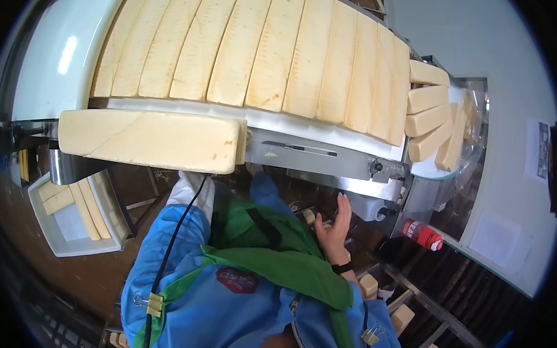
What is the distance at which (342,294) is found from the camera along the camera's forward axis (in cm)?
22.6

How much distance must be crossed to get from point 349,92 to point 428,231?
64.4cm

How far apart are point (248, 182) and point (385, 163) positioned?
905mm

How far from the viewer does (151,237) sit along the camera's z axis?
244 millimetres

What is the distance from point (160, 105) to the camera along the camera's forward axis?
13.90 inches

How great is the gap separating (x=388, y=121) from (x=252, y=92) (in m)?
0.372

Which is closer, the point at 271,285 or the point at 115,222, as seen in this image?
the point at 271,285

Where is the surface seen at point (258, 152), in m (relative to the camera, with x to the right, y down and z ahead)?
(-0.046, -0.049, 0.431)

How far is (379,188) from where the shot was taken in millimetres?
585

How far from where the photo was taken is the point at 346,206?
474 mm

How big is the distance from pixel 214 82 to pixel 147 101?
17.7cm

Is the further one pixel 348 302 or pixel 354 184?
pixel 354 184

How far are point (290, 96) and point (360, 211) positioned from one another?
564 millimetres

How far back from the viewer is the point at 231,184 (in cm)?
128.8

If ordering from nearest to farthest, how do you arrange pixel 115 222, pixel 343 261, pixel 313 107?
1. pixel 313 107
2. pixel 343 261
3. pixel 115 222

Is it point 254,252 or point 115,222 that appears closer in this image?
point 254,252

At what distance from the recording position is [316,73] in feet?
1.218

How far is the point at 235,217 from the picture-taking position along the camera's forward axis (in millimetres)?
563

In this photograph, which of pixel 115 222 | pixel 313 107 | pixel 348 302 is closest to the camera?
pixel 348 302

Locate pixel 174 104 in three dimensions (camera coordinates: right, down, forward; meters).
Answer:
(-0.234, -0.155, 0.361)

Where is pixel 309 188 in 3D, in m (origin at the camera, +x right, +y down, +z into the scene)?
(0.243, 0.114, 1.475)

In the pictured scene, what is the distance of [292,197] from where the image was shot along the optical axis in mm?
1461

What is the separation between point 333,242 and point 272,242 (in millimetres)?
161
